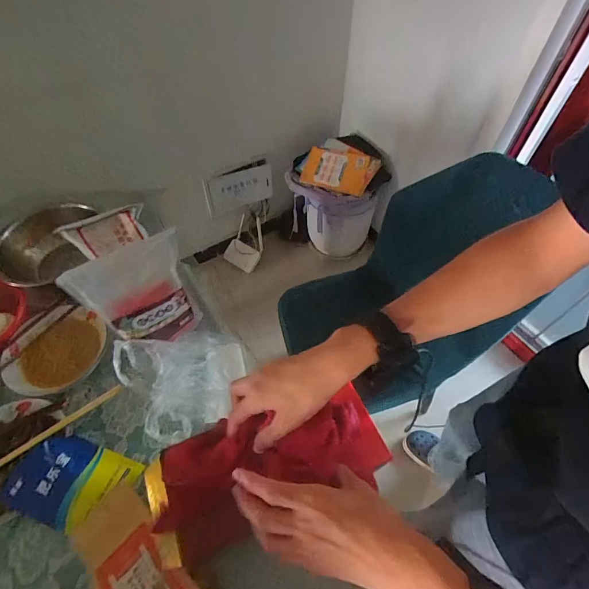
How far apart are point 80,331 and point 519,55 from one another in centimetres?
142.9

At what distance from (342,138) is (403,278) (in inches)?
28.35

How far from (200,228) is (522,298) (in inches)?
57.87

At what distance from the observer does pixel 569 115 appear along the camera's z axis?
0.947m

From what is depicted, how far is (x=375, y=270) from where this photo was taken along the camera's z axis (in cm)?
120.0

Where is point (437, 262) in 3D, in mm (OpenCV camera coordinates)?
(486, -110, 1171)

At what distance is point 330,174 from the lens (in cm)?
144.3

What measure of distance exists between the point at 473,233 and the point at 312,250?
37.28 inches

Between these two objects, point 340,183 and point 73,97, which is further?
point 340,183

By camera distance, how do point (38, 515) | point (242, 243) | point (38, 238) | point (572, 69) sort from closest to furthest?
point (38, 515), point (38, 238), point (572, 69), point (242, 243)

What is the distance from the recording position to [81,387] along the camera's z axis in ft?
2.029

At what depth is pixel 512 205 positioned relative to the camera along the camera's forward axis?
100.3 centimetres

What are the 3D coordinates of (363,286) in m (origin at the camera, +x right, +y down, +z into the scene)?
(0.245, -0.028, 1.229)

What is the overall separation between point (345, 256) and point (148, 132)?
1.028 m

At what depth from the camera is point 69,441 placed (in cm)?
52.9

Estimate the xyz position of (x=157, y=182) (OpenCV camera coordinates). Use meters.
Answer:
(-0.555, -0.455, 1.394)

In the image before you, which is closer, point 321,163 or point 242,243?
point 321,163

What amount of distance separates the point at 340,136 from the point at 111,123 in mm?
914

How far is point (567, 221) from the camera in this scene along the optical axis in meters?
0.304

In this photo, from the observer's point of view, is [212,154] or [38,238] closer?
[38,238]

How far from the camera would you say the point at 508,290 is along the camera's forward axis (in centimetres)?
33.1

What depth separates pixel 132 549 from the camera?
450 millimetres

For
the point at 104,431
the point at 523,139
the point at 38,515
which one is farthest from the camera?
the point at 523,139
